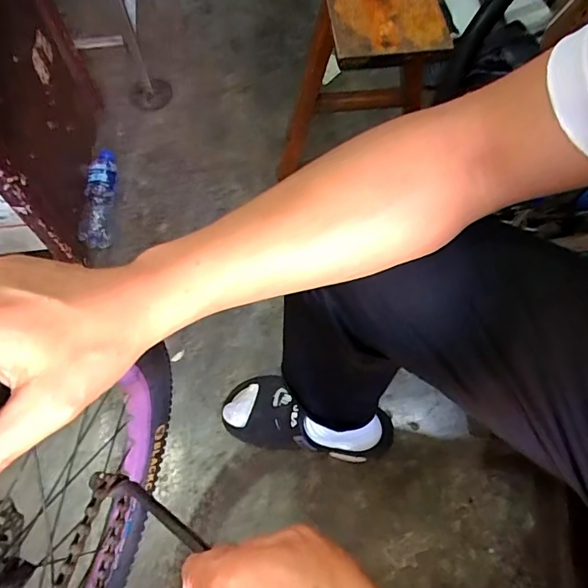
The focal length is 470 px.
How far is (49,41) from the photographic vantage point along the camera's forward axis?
87.7 centimetres

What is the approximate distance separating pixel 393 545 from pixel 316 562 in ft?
1.80

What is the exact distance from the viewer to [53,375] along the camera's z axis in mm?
223

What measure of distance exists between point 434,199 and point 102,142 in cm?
102.5

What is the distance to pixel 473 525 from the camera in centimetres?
73.0

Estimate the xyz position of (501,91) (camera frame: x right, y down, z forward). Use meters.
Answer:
(0.134, -0.131, 0.302)

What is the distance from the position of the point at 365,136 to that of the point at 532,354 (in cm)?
21.2

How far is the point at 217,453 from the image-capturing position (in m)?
0.78

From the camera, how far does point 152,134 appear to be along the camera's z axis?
112.4 cm

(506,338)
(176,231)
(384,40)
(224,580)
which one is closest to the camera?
(224,580)

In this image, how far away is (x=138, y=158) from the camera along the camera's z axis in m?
1.07

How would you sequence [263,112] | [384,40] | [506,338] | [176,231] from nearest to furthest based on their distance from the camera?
[506,338] → [384,40] → [176,231] → [263,112]

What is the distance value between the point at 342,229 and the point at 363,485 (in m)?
0.59

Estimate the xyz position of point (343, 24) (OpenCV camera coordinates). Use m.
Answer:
(0.067, -0.369, 0.642)

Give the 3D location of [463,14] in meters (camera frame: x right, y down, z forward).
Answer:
(0.445, -0.733, 1.229)

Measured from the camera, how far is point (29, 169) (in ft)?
2.59

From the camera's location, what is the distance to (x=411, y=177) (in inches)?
11.58

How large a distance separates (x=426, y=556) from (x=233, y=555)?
1.874 ft

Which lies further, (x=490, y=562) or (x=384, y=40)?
(x=490, y=562)

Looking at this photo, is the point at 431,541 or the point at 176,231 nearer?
the point at 431,541

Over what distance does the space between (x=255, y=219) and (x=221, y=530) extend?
623 millimetres

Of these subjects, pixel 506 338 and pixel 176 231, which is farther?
pixel 176 231

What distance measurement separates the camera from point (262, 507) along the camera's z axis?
0.74 m
